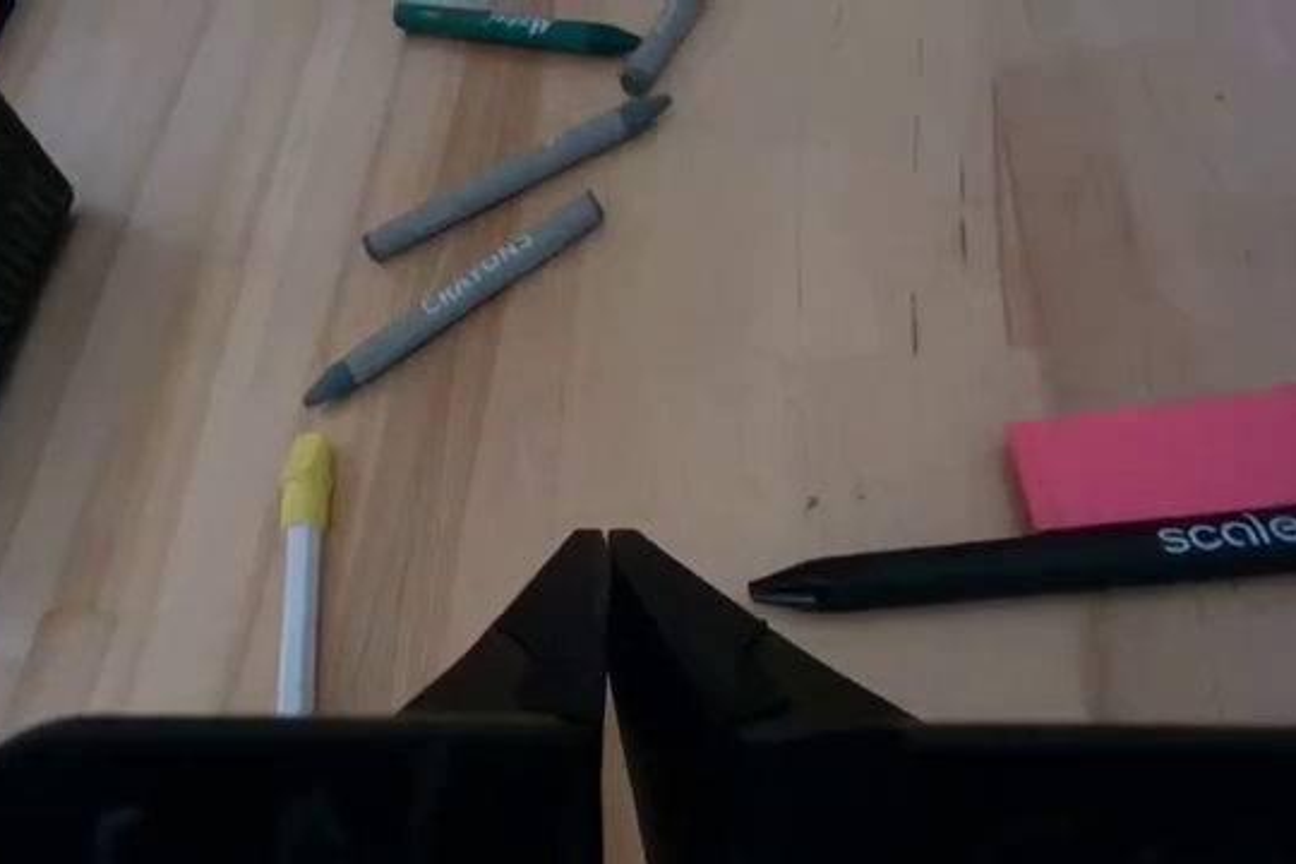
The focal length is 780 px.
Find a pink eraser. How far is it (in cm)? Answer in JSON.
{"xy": [1196, 457], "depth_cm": 12.6}
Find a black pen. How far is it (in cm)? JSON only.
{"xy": [1222, 548], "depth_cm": 11.9}
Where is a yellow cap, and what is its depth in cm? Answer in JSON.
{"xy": [310, 469], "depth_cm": 18.0}
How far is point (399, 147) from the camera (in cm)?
22.9
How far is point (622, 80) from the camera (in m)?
0.205
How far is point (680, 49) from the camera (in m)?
0.208
